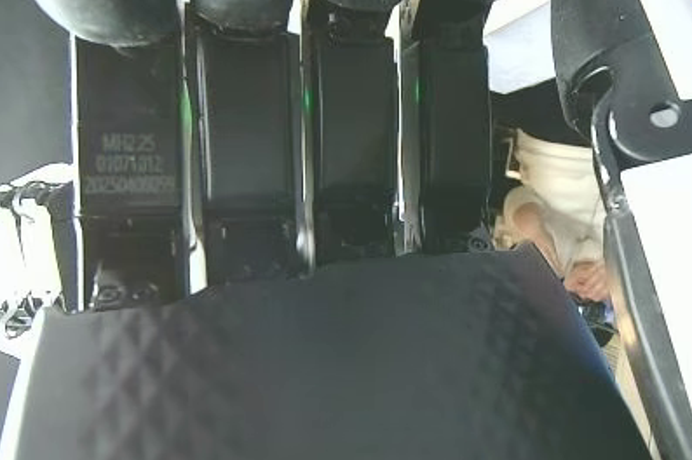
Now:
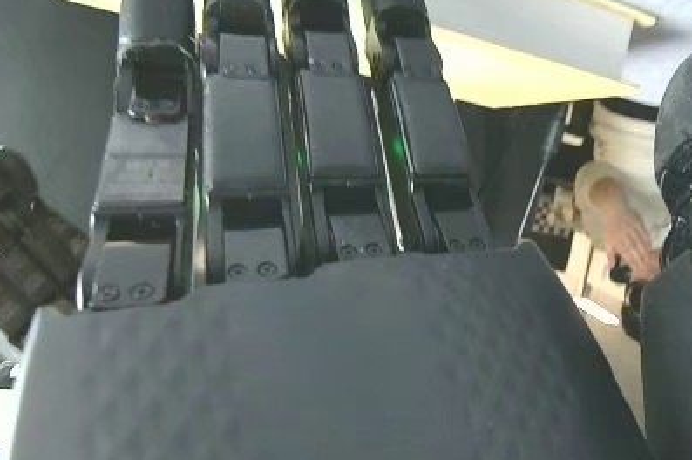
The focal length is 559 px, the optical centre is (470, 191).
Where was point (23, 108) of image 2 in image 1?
[54, 99]
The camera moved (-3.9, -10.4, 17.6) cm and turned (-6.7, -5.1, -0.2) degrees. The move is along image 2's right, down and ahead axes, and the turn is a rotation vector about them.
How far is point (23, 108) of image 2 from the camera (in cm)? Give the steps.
In image 1: (54, 99)
Lens distortion: too large to triangulate
Depth ≈ 42.3 cm
